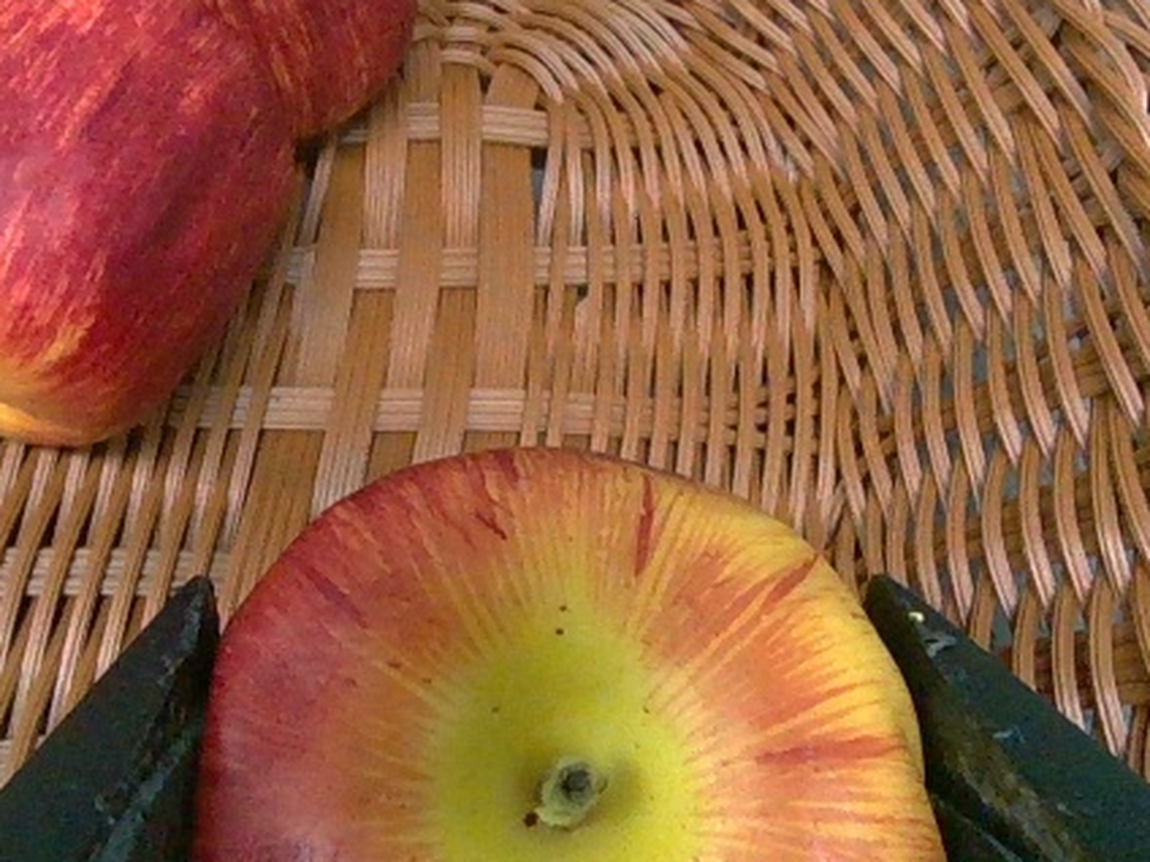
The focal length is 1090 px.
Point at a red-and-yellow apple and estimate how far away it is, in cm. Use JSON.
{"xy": [573, 746], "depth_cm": 7.9}
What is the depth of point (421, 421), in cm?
18.7
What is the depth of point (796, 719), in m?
0.077
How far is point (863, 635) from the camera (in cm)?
8.1
